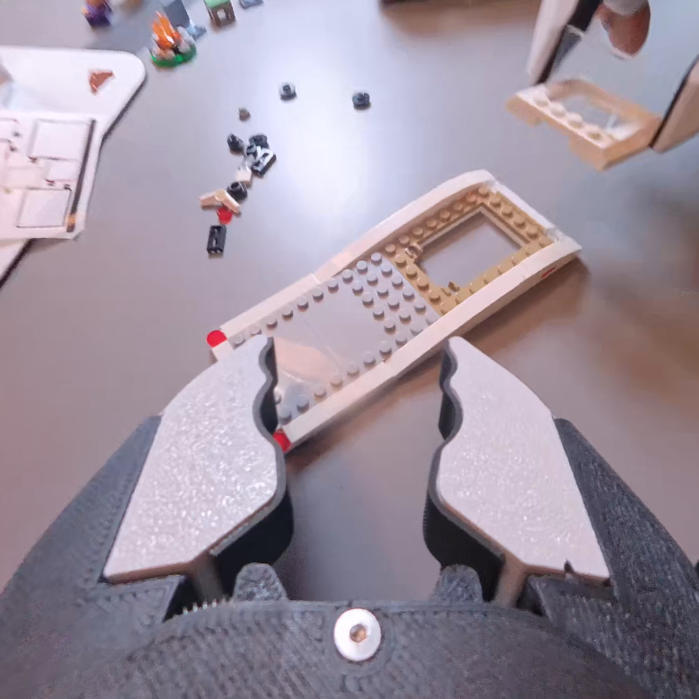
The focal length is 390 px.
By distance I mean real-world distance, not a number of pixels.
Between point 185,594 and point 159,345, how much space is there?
0.471 feet

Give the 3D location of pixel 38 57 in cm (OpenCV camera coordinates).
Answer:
(-22.5, -21.1, 30.3)

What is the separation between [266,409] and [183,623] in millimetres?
54

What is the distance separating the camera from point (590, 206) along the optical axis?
0.628 ft

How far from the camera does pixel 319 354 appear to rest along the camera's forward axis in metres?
0.168

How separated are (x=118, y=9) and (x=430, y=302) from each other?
0.368 metres

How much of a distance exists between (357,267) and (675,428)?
0.467 ft

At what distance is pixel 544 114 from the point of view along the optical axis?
0.144m

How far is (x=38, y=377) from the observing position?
0.600 ft

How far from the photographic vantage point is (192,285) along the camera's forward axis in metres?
0.197

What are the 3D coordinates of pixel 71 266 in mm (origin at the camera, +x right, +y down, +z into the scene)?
(-144, -42, 211)

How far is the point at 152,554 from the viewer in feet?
0.203

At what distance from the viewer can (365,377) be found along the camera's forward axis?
160mm

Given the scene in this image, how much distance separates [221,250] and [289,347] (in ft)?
0.233

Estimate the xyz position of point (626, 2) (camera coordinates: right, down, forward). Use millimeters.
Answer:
(113, -141, 163)

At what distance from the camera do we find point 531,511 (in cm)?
6.8

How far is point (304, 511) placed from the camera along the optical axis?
0.471ft
